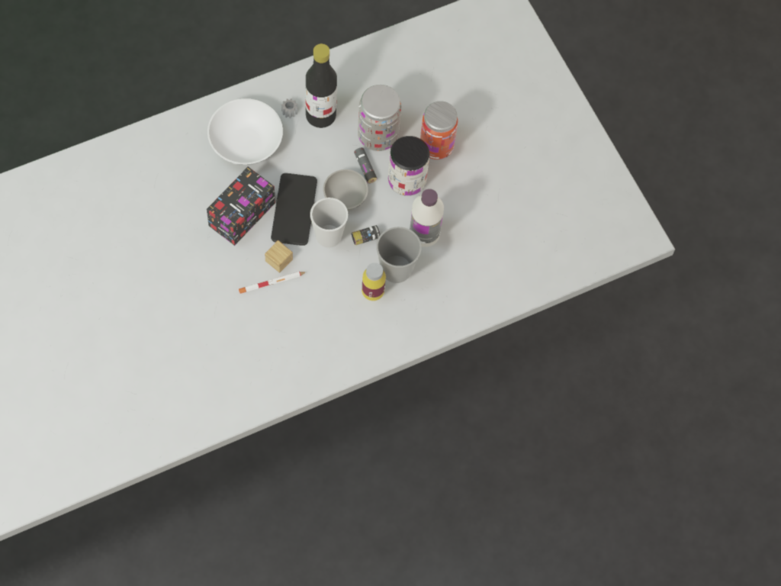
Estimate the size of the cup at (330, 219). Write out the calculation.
Real size ≈ 8.8 cm
Edges: (325, 198), (336, 244)
Size in the image = √((336 − 325)² + (244 − 198)²) = 47 px
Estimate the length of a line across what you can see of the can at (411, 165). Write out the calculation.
Real size ≈ 7.2 cm
Edges: (389, 164), (427, 167)
Size in the image = √((427 − 389)² + (167 − 164)²) = 38 px
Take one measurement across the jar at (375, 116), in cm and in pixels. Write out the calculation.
Real size ≈ 7.7 cm
Edges: (359, 116), (400, 118)
Size in the image = √((400 − 359)² + (118 − 116)²) = 41 px
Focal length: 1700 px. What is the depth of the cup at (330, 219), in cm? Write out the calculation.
Depth = focal length × real size / size in the image = 1700 × 8.8 / 47 = 318.3 cm
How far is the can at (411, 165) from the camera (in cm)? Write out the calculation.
Depth = focal length × real size / size in the image = 1700 × 7.2 / 38 = 322.1 cm
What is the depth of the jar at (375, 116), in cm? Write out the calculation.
Depth = focal length × real size / size in the image = 1700 × 7.7 / 41 = 319.3 cm
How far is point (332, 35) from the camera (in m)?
4.257
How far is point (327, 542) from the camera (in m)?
3.722
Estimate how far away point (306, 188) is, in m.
3.239
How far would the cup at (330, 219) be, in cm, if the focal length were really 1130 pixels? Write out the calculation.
Depth = focal length × real size / size in the image = 1130 × 8.8 / 47 = 211.6 cm
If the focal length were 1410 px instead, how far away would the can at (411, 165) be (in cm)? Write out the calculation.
Depth = focal length × real size / size in the image = 1410 × 7.2 / 38 = 267.2 cm
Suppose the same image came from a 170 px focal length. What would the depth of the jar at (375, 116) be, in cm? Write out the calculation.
Depth = focal length × real size / size in the image = 170 × 7.7 / 41 = 31.9 cm
